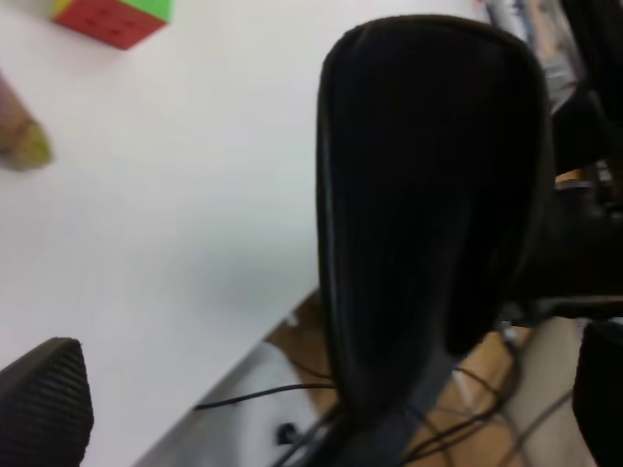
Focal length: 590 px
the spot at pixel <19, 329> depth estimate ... 14 inches
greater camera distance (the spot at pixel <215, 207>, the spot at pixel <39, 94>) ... the spot at pixel <215, 207>
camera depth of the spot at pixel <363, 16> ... 25 inches
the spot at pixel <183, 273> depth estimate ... 17 inches
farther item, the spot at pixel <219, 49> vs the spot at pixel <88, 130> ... the spot at pixel <219, 49>
